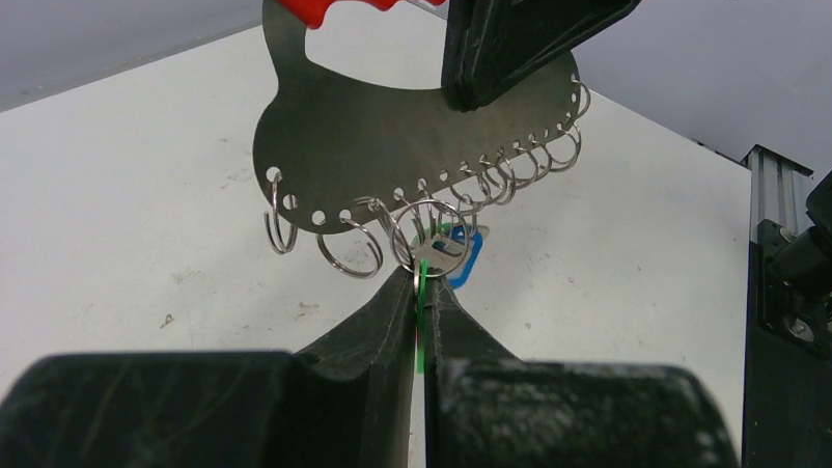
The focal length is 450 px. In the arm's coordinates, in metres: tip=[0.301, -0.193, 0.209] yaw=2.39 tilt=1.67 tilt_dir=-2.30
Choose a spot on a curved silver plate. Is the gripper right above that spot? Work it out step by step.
Curved silver plate: pixel (356, 138)
Where the gripper would land: (357, 463)
Error right in the image ≈ -0.028 m
Error up in the image ≈ 0.021 m
Image right, in the arm's axes = (cos(yaw), sin(yaw)) = (cos(2.39), sin(2.39)) = (-0.731, 0.683)
Image up, in the arm's axes = (-sin(yaw), cos(yaw)) = (-0.683, -0.731)
Move = error right × image right + error up × image up = -0.028 × (-0.731, 0.683) + 0.021 × (-0.683, -0.731) = (0.006, -0.034) m
Target = tip + move = (0.301, -0.193) + (0.006, -0.034) = (0.307, -0.227) m
Length of the move = √(0.006² + (-0.034)²) = 0.035 m
Lined up (within 0.02 m)? 0.035 ≥ 0.02, so no
